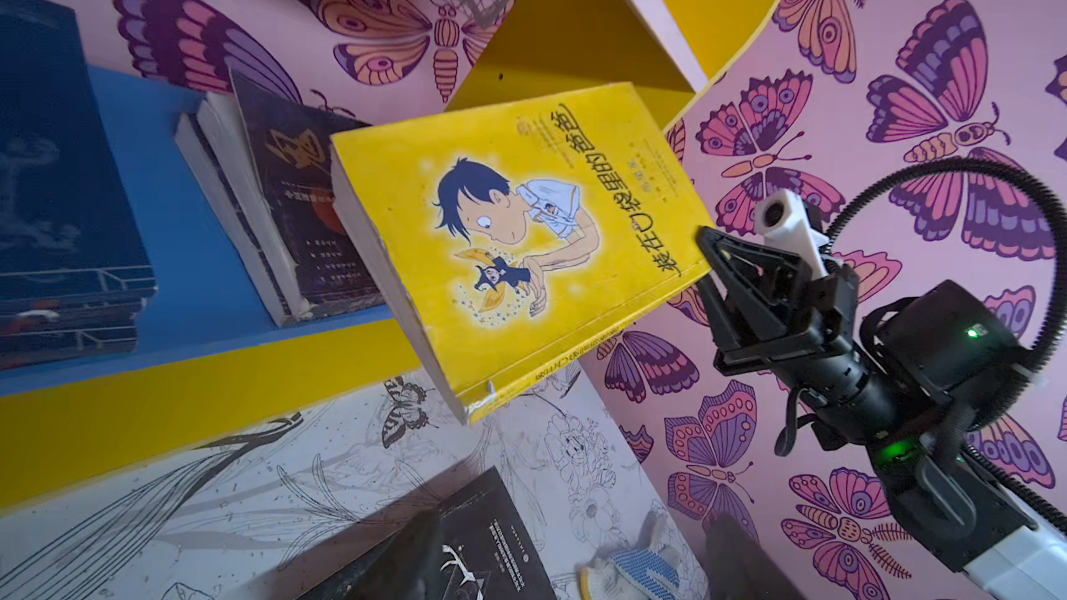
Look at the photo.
With the book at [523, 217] as the reference, is the cover at [292, 128] to its left or right in the image?
Left.

Does the book measure more than 7 centimetres in width?
Yep.

